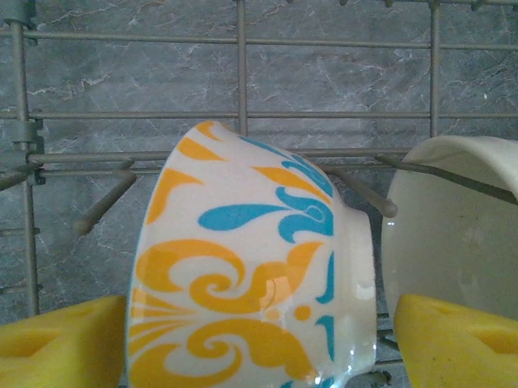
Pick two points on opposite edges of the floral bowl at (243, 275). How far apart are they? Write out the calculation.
Real size ~ 6.3 cm
Edges: (136, 254), (371, 254)
Size in pixels = 371 - 136 = 235 px
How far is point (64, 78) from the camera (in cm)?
18.8
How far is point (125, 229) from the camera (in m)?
0.195
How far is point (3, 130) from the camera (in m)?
0.185
